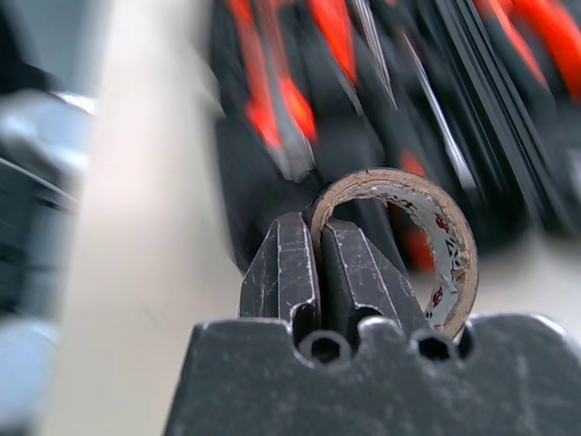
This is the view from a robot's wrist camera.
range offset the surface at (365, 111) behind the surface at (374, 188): 9.4 centimeters.
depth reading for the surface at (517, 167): 17.3 centimeters.
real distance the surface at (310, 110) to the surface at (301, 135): 1.9 centimeters.
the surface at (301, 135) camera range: 18.6 centimeters.
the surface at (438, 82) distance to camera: 19.8 centimeters.
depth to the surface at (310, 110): 19.5 centimeters.
